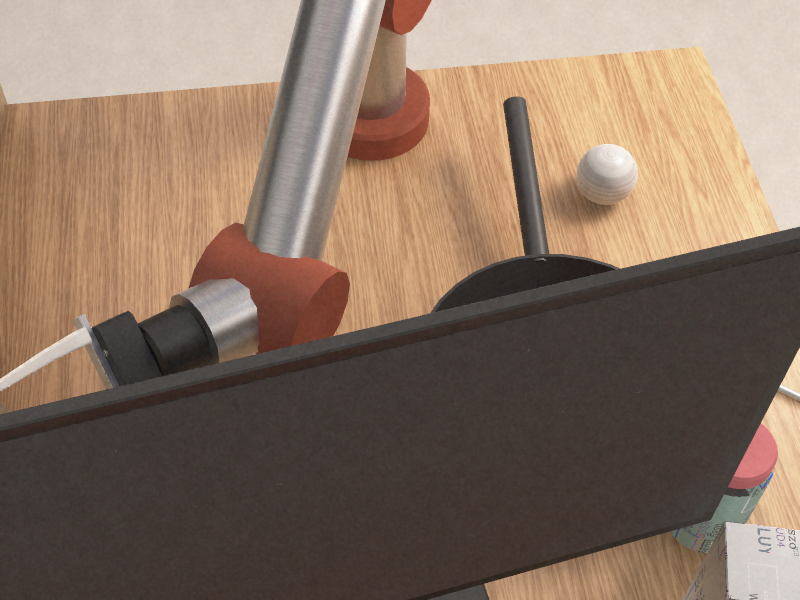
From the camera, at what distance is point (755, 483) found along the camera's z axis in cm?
82.1

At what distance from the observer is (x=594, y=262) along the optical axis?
1.02m

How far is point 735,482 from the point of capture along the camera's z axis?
0.82m

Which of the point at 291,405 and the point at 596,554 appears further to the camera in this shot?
the point at 596,554

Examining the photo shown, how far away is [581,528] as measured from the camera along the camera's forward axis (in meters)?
0.76

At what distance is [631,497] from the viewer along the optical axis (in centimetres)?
74.2

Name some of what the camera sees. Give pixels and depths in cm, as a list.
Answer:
- ball [607, 174]: 107.7 cm

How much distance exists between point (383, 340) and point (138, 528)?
0.558 ft

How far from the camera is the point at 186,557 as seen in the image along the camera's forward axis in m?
0.63

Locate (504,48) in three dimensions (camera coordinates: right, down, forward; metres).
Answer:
(0.206, -0.495, 2.323)

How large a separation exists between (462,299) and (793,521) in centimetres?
32.0

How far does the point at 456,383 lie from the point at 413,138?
24.04 inches

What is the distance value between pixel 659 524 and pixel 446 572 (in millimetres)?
153

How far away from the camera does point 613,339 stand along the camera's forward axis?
57.7 centimetres

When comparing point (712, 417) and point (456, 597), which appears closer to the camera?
point (712, 417)

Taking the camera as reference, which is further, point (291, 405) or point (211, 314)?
point (211, 314)

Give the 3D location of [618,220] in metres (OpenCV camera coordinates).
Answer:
(0.205, -0.075, 1.109)

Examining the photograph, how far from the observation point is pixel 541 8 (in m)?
2.40
